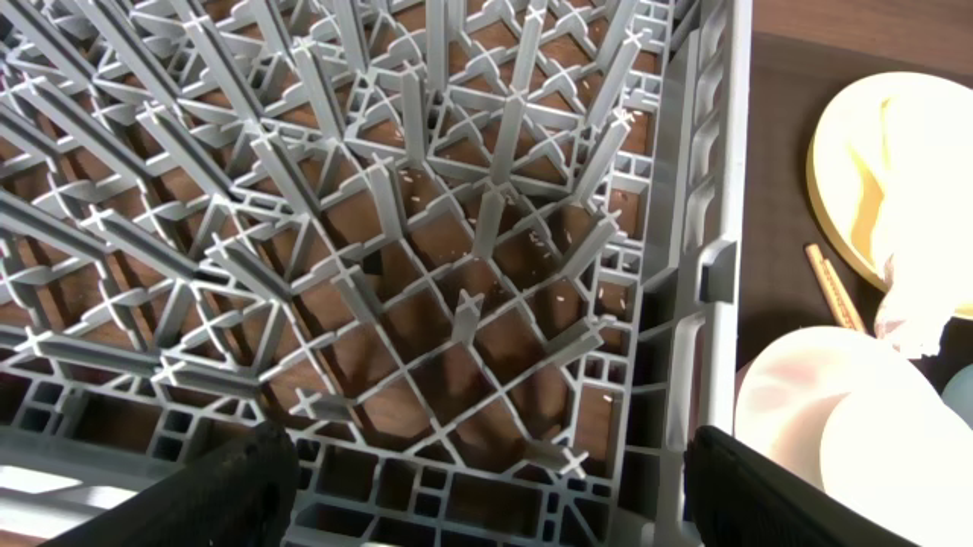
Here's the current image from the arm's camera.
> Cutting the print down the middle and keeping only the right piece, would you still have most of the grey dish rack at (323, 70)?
no
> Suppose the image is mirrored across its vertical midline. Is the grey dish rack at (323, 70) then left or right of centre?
right
